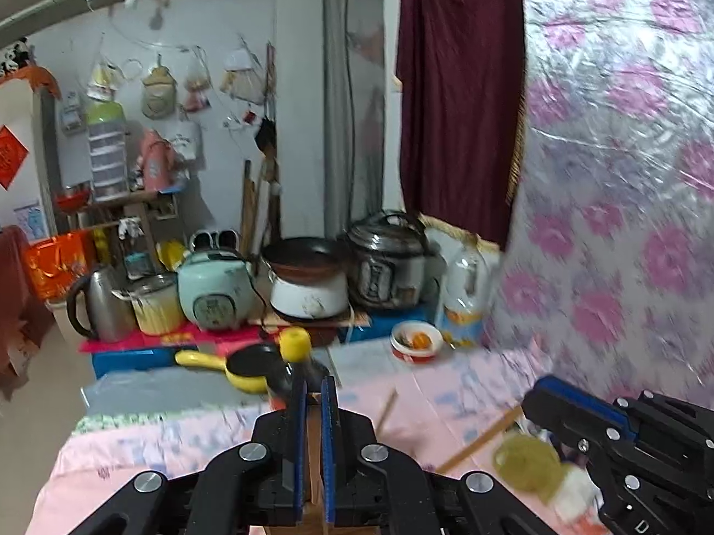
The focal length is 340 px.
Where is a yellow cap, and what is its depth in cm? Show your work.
Pixel: (294, 351)
Endpoints: (293, 326), (296, 362)
Apparent size = √((296 - 293)² + (362 - 326)²) = 36 px
True size ≈ 4.0 cm
Distance from the camera = focal length · true size / apparent size = 340 · 4.0 / 36 = 37.8 cm
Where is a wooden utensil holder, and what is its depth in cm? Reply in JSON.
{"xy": [312, 532], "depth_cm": 33.2}
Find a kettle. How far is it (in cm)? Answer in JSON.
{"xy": [98, 305], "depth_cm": 84.0}
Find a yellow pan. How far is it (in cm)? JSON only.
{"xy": [252, 365], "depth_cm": 72.4}
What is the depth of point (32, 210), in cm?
156.3
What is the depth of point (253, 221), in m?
2.305
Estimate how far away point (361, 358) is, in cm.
78.8
